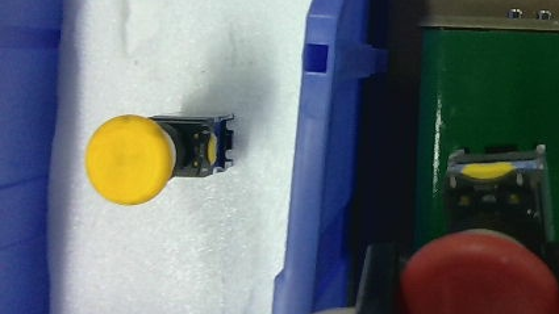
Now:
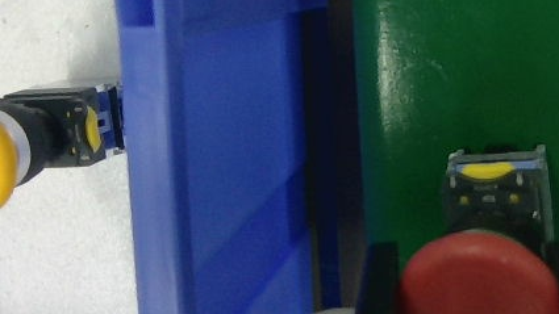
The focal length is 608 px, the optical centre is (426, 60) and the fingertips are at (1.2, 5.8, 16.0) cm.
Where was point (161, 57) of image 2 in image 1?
[326, 94]
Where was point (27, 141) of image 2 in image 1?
[174, 151]
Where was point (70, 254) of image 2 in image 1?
[157, 256]
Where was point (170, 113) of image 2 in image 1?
[324, 133]
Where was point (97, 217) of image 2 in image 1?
[186, 225]
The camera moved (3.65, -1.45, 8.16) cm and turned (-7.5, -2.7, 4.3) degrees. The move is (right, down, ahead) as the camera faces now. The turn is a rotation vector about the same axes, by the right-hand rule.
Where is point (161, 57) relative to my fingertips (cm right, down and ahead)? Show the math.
Match in image 1: (326, 94)
Lens distortion: small
Without the rotation = (326, 94) rotated by (7.5, 2.7, -4.3) degrees = (355, 21)
Shift in x = 355 − 161 = 194 px
Pixels from centre = 355 − 426 = -71 px
Depth = (focal length × move right − pixels from centre × move ahead) ÷ shift = (608 × 3.65 − (-71) × 8.16) ÷ 194 = (2219.2 − (-579.36)) ÷ 194 = 2798.56 ÷ 194 = 14.4 cm
Right of the camera = (x − centre x) × depth ÷ focal length = (161 − 426) × 14.4 ÷ 608 = -6.3 cm
Down from the camera = (y − centre y) × depth ÷ focal length = (57 − 60) × 14.4 ÷ 608 = -0.1 cm
From the fingertips = (right, down, depth) − fingertips = (-6.3, -0.1, 14.4) − (1.2, 5.8, 16.0) = (-7.5, -5.9, -1.6) cm
Between the fingers? no
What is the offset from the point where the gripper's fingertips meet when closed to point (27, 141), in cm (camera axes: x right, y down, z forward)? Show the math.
Match in image 1: (174, 151)
Lens distortion: small
Without the rotation = (174, 151) rotated by (7.5, 2.7, -4.3) degrees = (214, 87)
Shift in x = 214 − 27 = 187 px
Pixels from centre = 214 − 426 = -212 px
Depth = (focal length × move right − pixels from centre × move ahead) ÷ shift = (608 × 3.65 − (-212) × 8.16) ÷ 187 = (2219.2 − (-1729.92)) ÷ 187 = 3949.12 ÷ 187 = 21.1 cm
Right of the camera = (x − centre x) × depth ÷ focal length = (27 − 426) × 21.1 ÷ 608 = -13.8 cm
Down from the camera = (y − centre y) × depth ÷ focal length = (141 − 60) × 21.1 ÷ 608 = 2.8 cm
From the fingertips = (right, down, depth) − fingertips = (-13.8, 2.8, 21.1) − (1.2, 5.8, 16.0) = (-15.0, -3.0, 5.1) cm
Between the fingers? no
